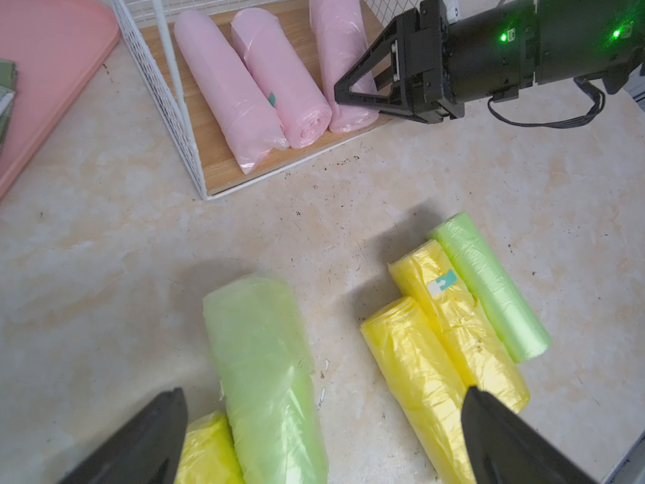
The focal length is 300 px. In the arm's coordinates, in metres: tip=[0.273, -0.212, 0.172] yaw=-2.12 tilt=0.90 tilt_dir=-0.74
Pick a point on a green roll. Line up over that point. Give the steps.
Green roll: at (265, 364)
Spot straight below the gripper: (275, 383)
Offset right in the image ≈ -0.007 m
Offset up in the image ≈ 0.011 m
Image right, in the arm's axes = (cos(yaw), sin(yaw)) = (cos(-2.12), sin(-2.12)) = (-0.522, -0.853)
Image up, in the arm's axes = (-sin(yaw), cos(yaw)) = (0.853, -0.522)
Move = offset right · image right + offset up · image up = -0.007 · (-0.522, -0.853) + 0.011 · (0.853, -0.522) = (0.013, 0.000) m
Goal = tip + move = (0.273, -0.212) + (0.013, 0.000) = (0.286, -0.212) m
Distance to move = √(0.013² + 0.000²) = 0.013 m
Lined up already (within 0.02 m)? 0.013 < 0.02, so yes
